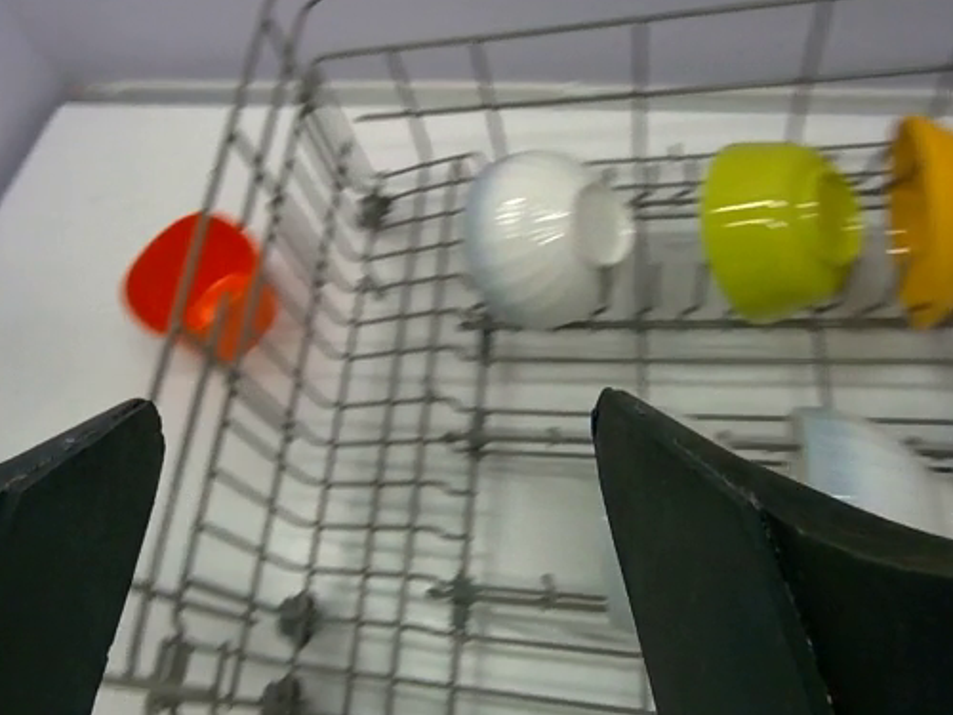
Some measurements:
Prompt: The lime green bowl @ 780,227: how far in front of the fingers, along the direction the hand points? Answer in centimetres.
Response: 21.9 cm.

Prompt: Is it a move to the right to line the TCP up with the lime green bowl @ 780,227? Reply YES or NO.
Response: YES.

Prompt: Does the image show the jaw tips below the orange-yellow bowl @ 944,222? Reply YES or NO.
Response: YES.

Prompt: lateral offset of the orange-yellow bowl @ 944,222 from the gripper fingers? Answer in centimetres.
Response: Right: 28.4 cm.

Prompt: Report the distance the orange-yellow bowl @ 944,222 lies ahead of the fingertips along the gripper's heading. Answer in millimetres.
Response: 198 mm.

